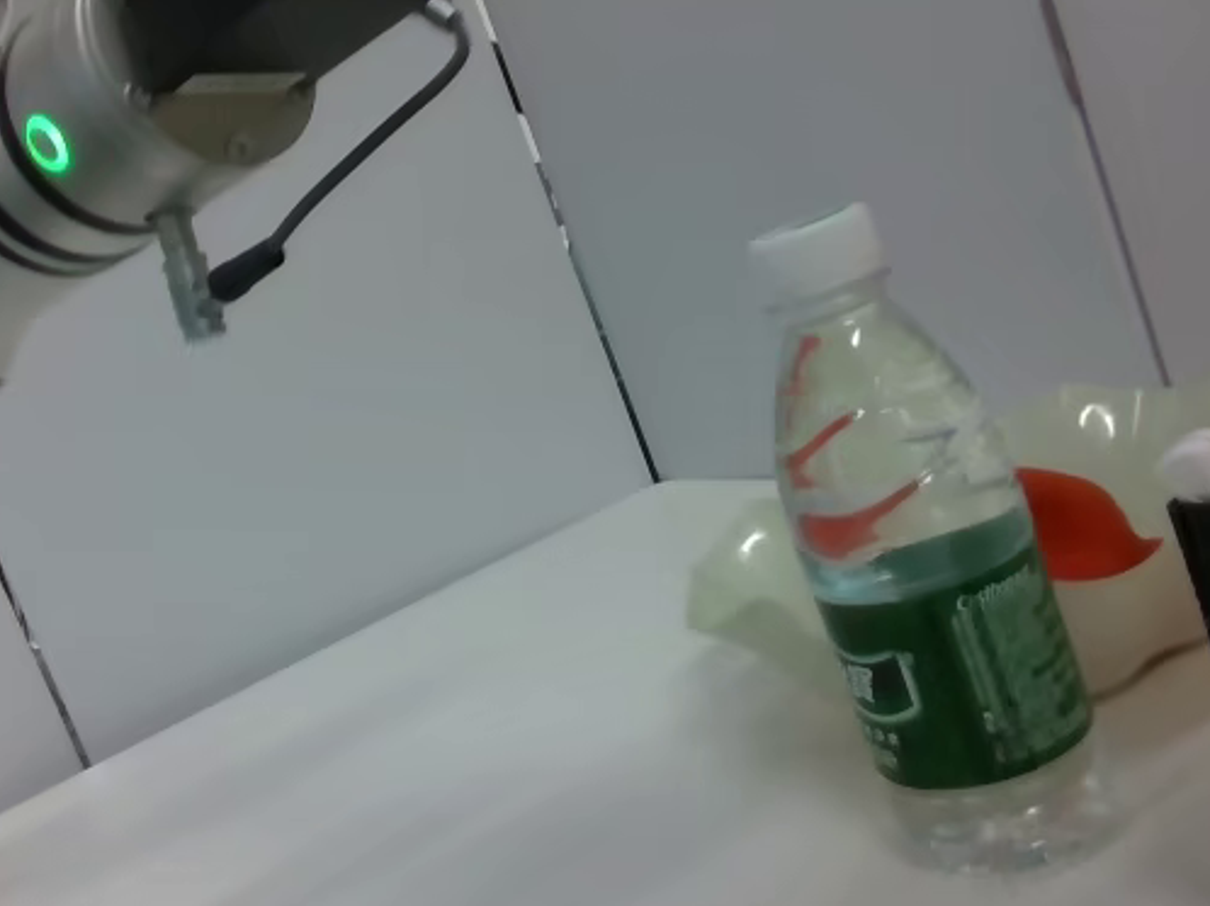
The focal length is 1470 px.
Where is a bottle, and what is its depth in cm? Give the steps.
Pixel: (905, 501)
Endpoints: (809, 227), (1028, 865)
Apparent span = sqrt((1028 - 809)^2 + (865 - 227)^2) = 675 px
True span ≈ 17.6 cm
Distance from the camera = focal length * true span / apparent span = 1470 * 17.6 / 675 = 38.3 cm
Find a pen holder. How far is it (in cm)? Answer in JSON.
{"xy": [1206, 525], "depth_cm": 28.4}
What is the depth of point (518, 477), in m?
0.940
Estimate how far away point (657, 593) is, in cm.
73.7
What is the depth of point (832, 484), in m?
0.377
